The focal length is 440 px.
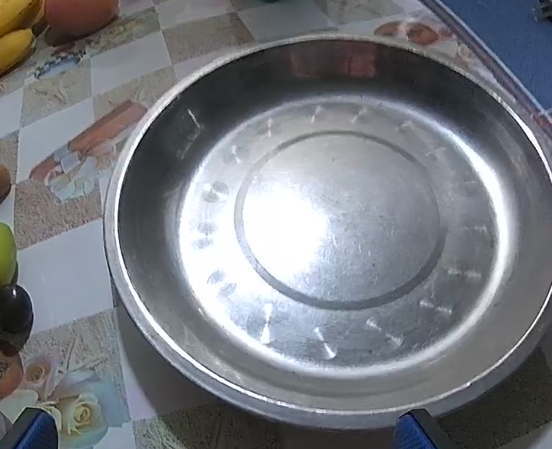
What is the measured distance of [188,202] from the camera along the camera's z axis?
0.243 metres

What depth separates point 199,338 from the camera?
0.614ft

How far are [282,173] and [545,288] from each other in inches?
5.96

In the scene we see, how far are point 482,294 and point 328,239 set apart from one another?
0.083 m

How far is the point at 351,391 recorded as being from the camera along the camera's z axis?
0.174 m

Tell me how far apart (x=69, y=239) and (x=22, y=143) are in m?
0.117

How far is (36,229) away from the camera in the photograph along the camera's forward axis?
250mm

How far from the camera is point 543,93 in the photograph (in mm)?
274

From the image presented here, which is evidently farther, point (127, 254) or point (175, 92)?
point (175, 92)

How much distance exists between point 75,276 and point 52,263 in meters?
0.021

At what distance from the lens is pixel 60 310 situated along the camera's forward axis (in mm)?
217

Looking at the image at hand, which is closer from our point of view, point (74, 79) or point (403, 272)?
point (403, 272)

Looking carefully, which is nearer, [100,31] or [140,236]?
[140,236]

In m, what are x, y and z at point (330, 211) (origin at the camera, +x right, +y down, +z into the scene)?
(0.029, -0.007, 0.233)

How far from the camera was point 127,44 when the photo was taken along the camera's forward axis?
0.346 metres

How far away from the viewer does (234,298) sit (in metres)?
0.210

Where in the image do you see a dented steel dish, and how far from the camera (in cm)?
(338, 236), 22.5 cm

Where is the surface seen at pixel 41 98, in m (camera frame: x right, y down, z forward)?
(-0.192, -0.113, 0.324)
